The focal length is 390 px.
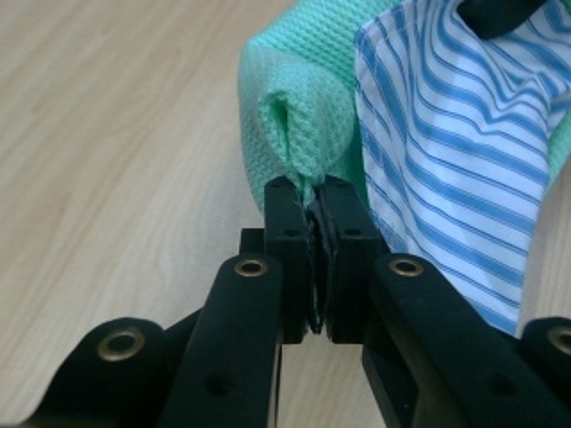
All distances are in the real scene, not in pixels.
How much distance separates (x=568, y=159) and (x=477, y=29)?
0.12 meters

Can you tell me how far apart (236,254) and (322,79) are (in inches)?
4.29

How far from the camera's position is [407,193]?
12.0 centimetres

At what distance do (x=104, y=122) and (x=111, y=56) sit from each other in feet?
0.19

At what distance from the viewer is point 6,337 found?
183 millimetres

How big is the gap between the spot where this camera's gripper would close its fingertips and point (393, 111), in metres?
0.04

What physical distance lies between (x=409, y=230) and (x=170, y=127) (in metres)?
0.17

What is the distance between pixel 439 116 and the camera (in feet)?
0.41

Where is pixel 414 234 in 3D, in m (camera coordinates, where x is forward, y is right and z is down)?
(0.117, 0.039, 0.006)

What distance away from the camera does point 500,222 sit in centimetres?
11.2

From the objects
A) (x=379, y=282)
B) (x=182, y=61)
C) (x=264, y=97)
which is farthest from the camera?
(x=182, y=61)

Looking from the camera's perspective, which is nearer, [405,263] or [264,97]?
[405,263]

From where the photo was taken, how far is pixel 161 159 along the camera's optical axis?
0.722ft

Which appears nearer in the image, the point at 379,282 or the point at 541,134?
the point at 379,282

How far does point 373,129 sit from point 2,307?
199mm

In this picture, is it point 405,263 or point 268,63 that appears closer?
point 405,263

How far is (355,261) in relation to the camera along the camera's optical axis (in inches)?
3.16

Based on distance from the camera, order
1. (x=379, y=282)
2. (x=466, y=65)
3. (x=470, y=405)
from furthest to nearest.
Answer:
(x=466, y=65), (x=379, y=282), (x=470, y=405)

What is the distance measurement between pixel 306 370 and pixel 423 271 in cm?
11.1

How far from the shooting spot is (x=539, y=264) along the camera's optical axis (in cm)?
17.8

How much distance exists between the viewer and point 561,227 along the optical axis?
18.4 centimetres

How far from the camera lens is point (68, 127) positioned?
0.776 feet

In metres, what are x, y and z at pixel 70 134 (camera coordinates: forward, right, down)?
(0.234, -0.133, -0.049)

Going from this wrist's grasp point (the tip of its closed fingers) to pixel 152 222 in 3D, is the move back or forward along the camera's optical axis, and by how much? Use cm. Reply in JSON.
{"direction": "forward", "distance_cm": 9.1}

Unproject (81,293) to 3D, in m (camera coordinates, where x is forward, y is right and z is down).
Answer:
(0.190, -0.102, 0.040)

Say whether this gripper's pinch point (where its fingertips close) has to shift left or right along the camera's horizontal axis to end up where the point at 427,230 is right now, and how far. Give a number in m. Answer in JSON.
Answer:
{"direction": "right", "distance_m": 0.035}

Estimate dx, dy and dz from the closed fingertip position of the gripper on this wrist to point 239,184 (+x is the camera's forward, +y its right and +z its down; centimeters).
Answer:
(9.6, -3.3, -2.2)
